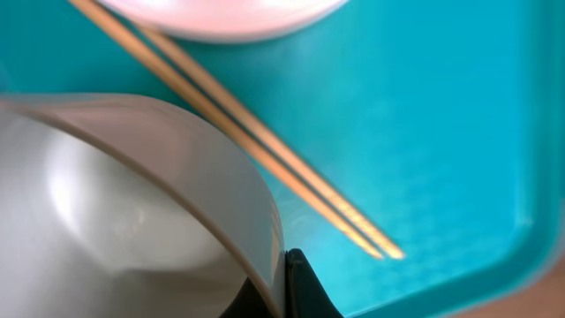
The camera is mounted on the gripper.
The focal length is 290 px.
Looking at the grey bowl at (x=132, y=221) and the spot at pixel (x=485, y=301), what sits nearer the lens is the grey bowl at (x=132, y=221).
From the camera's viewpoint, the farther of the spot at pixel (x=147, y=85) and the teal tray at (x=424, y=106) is the teal tray at (x=424, y=106).
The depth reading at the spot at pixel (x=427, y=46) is 16.0 cm.
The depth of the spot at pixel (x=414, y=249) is 20.6 cm.
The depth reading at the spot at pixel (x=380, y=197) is 18.8 cm.
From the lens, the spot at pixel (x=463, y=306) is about 21.9 cm away.
